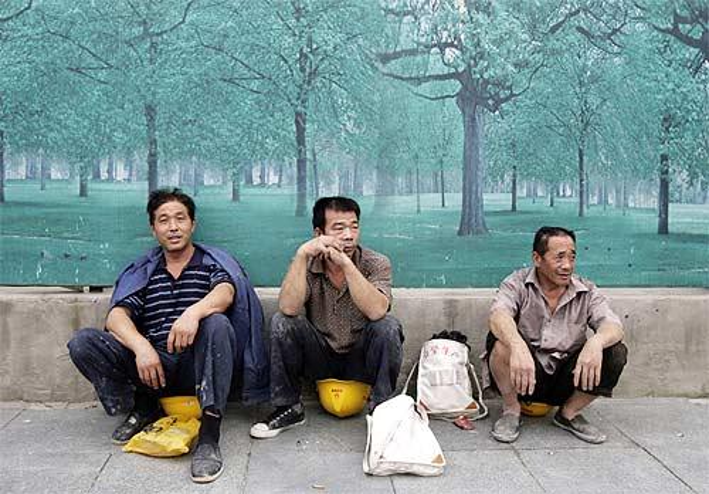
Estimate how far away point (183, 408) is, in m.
3.77
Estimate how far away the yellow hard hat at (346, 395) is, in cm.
395.9
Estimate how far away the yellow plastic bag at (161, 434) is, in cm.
351.8
